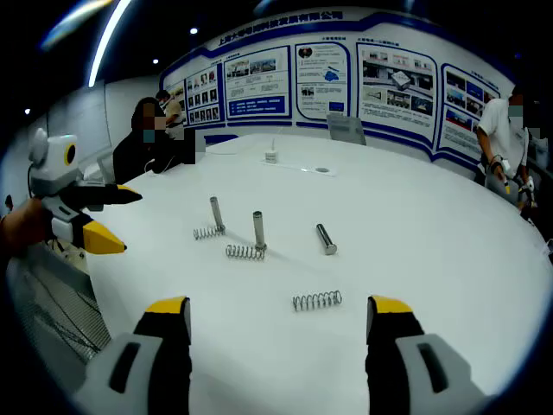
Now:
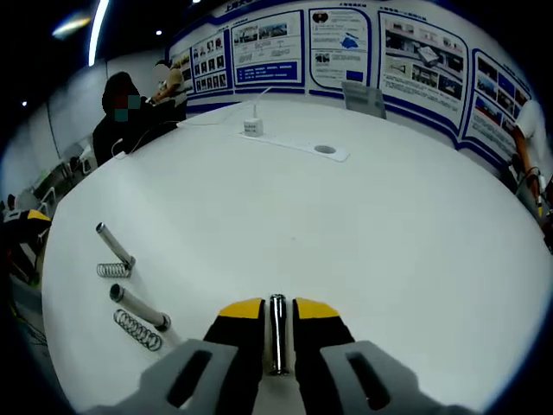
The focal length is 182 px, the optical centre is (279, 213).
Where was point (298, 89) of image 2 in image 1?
[286, 121]
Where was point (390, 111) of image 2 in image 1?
[368, 135]
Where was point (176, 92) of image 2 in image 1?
[174, 123]
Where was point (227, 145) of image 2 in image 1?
[256, 168]
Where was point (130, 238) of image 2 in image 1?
[213, 216]
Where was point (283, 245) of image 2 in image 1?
[315, 211]
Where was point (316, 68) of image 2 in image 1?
[302, 101]
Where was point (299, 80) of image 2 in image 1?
[287, 113]
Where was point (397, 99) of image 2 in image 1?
[374, 124]
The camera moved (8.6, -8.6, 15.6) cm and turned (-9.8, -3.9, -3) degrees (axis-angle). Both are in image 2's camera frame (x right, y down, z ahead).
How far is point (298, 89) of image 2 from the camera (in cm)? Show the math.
In image 1: (286, 121)
Lens distortion: too large to triangulate
Depth by eye: about 183.2 cm
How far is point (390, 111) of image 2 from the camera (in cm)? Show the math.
In image 1: (368, 135)
Lens distortion: too large to triangulate
Depth by eye: about 139.2 cm
